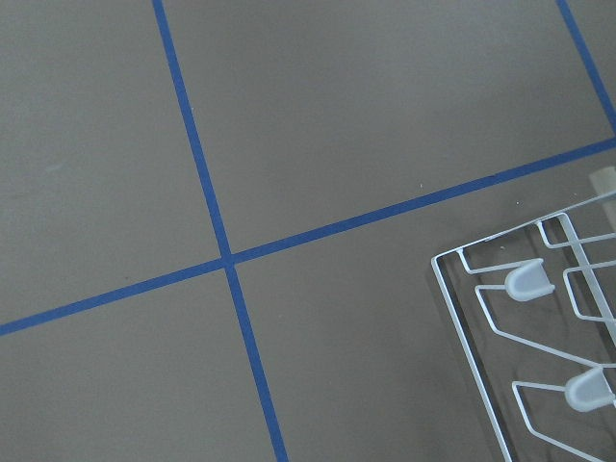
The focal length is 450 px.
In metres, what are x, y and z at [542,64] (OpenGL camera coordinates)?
(0.236, 0.169, -0.449)

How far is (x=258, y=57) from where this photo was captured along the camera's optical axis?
0.461 metres

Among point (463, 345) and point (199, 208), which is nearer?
point (463, 345)

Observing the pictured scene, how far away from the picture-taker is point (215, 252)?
432mm

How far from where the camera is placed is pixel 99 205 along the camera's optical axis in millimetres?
443

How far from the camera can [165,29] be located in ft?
1.540

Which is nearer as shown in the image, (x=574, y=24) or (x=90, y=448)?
(x=90, y=448)

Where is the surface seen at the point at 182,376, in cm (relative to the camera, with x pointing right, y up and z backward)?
(-11.7, -13.4, -41.5)

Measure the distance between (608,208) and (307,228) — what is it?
248mm

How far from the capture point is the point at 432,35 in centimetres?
45.8

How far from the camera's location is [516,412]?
0.399m

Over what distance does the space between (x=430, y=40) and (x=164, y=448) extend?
1.547 ft

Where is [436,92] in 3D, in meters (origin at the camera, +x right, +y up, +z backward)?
(0.129, 0.141, -0.448)

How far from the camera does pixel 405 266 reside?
423mm

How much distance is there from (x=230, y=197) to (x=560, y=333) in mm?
334

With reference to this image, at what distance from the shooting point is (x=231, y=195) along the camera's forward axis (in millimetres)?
440

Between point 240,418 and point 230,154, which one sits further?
point 230,154

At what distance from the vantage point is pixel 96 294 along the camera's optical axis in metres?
0.430

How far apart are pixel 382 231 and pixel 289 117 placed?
0.147m

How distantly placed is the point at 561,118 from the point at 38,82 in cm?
53.5

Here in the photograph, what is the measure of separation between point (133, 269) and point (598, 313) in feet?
1.433
